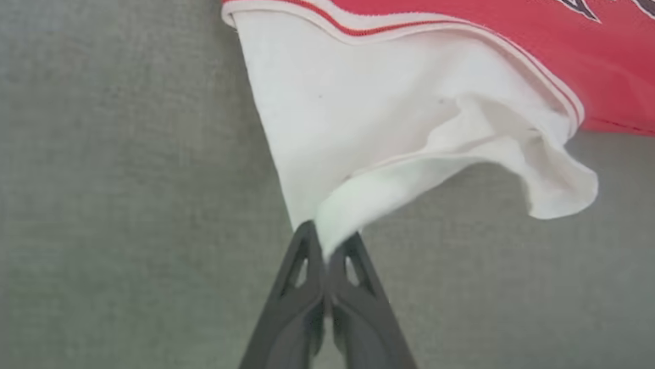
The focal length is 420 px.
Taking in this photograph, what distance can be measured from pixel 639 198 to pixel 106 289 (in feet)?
0.930

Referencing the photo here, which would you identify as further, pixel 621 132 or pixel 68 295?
pixel 621 132

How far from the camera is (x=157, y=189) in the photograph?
0.563 ft

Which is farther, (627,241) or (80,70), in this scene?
(627,241)

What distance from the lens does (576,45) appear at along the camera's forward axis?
0.225 m

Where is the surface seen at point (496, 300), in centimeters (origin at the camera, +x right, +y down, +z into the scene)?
(8.5, 5.8, 21.0)

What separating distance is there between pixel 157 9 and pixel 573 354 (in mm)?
267

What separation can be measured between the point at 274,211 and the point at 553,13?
0.190 metres

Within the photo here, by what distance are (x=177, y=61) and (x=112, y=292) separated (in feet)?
0.325

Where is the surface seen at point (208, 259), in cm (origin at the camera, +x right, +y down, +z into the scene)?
(-4.9, 3.1, 17.5)

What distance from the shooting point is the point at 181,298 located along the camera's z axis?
0.172m

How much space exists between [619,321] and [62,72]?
11.87 inches

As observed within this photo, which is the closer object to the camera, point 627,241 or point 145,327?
point 145,327

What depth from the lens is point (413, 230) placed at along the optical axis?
0.201 meters

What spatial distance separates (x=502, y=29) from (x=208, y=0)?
0.148 metres

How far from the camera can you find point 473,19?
0.674 ft

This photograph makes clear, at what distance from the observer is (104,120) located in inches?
6.62

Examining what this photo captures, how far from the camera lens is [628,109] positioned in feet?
0.758

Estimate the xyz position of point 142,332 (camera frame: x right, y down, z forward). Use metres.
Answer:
(-0.073, 0.059, 0.168)

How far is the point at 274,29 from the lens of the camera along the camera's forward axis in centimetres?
18.1

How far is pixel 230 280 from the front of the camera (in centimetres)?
17.7
